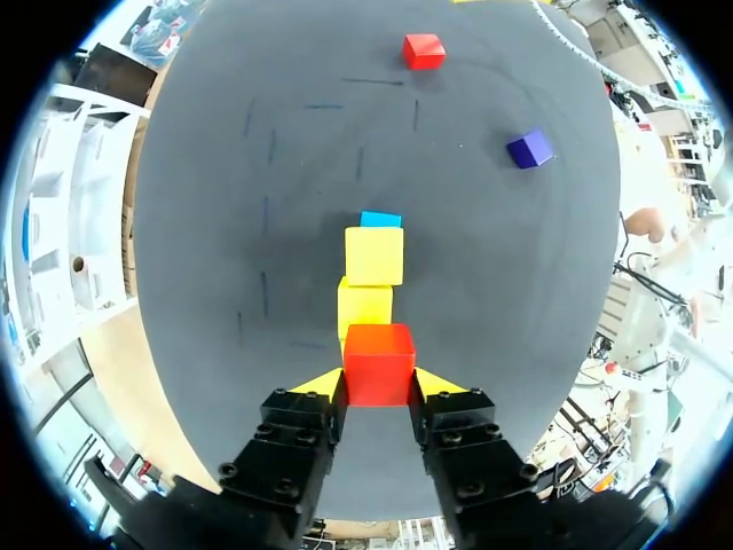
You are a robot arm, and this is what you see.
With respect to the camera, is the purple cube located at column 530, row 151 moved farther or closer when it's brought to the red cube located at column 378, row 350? closer
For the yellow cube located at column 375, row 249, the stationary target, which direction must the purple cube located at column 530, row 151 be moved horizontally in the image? left
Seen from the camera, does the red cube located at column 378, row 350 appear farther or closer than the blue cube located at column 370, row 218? closer
